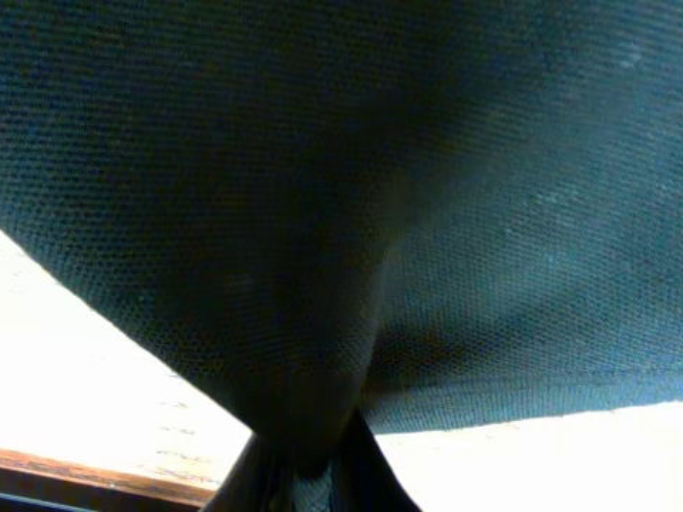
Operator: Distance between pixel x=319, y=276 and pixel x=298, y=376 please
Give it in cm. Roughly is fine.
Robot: around 2 cm
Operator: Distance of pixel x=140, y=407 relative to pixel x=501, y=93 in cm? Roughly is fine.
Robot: around 9 cm
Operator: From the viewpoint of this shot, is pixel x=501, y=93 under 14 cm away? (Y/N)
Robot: Y
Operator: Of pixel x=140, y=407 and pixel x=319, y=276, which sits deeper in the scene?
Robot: pixel x=140, y=407
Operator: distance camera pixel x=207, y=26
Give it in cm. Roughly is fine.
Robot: around 5 cm
